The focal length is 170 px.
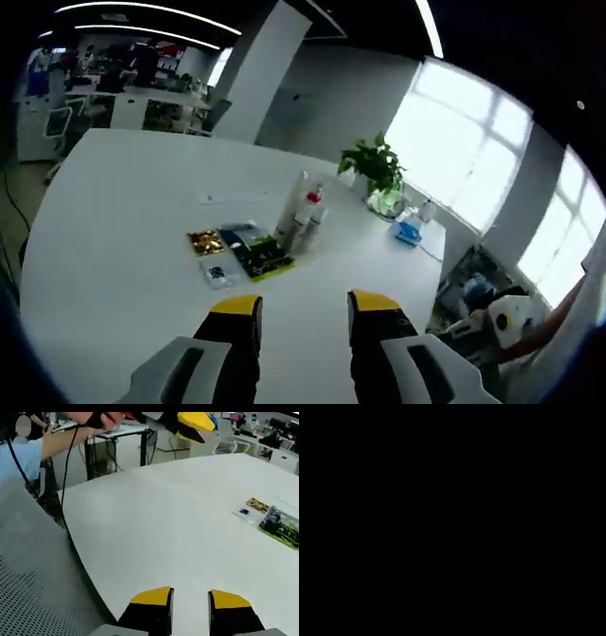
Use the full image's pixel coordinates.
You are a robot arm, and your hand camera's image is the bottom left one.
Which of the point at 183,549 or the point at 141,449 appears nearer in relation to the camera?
the point at 183,549

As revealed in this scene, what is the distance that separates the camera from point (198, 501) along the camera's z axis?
0.393m

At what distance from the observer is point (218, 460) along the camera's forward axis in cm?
72.7

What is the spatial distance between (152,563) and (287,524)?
1.105 ft

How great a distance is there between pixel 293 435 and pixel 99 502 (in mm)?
4995

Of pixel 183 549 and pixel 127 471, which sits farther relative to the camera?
pixel 127 471

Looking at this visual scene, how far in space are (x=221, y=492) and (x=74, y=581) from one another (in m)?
0.428

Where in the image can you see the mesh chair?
[15, 584]

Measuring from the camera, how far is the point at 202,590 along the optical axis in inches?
8.09

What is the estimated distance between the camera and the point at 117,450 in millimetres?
1826

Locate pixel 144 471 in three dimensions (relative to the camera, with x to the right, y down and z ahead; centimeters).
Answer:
(-2.4, -17.9, 55.2)

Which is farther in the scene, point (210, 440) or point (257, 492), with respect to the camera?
point (210, 440)

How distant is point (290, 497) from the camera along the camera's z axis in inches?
16.87

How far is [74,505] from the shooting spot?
38.5cm

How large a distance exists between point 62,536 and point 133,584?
17.6 cm

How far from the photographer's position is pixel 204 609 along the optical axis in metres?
0.182

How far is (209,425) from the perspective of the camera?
16.3cm

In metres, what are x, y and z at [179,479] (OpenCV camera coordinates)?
(0.093, -0.140, 0.500)
